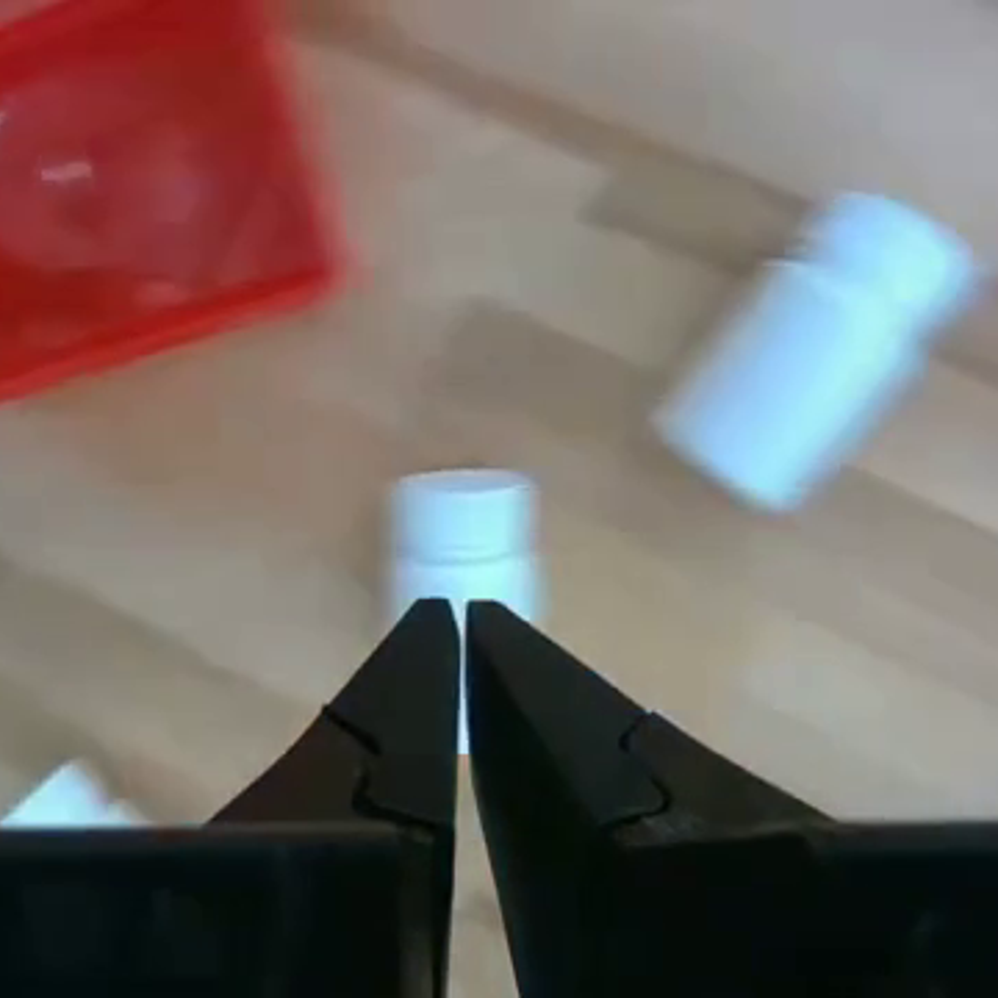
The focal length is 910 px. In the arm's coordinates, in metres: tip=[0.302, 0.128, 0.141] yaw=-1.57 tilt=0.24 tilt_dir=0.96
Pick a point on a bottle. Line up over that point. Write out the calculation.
Bottle: pixel (461, 555)
Going straight down, the gripper lands at: (534, 441)
Gap right in the picture ≈ -0.016 m
Gap up in the picture ≈ -0.024 m
Picture right, in the arm's axes = (cos(yaw), sin(yaw)) = (cos(-1.57), sin(-1.57)) = (0.001, -1.000)
Picture up, in the arm's axes = (-sin(yaw), cos(yaw)) = (1.000, 0.001)
Move = gap right × picture right + gap up × picture up = -0.016 × (0.001, -1.000) + (-0.024) × (1.000, 0.001) = (-0.024, 0.016) m
Goal = tip + move = (0.302, 0.128) + (-0.024, 0.016) = (0.278, 0.144) m
Distance to move = √((-0.024)² + 0.016²) = 0.029 m
Already lined up (within 0.02 m)? 0.029 ≥ 0.02, so no
